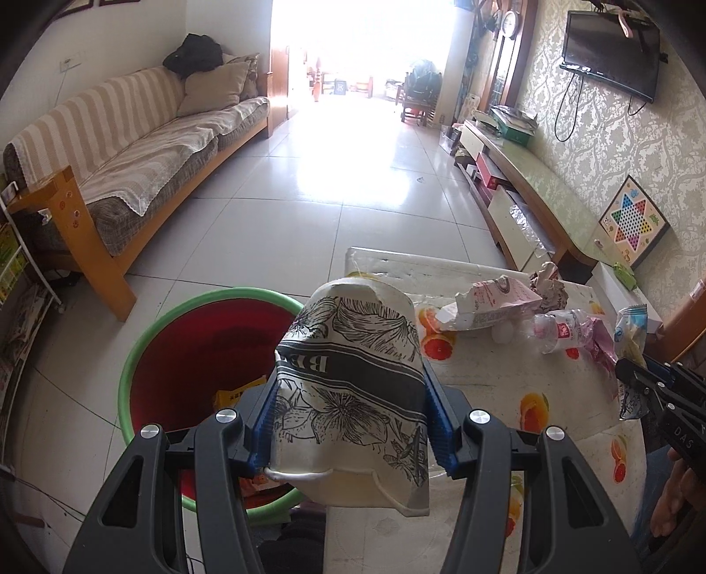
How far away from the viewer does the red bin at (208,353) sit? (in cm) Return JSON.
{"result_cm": 32.4}

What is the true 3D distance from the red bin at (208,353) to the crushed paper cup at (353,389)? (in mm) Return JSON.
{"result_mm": 312}

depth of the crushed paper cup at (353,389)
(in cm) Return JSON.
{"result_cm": 8.7}

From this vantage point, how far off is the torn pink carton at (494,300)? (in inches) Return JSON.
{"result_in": 11.3}

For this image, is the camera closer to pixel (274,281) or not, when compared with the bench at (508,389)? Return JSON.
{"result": false}

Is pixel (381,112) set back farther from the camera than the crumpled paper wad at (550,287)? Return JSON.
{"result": true}

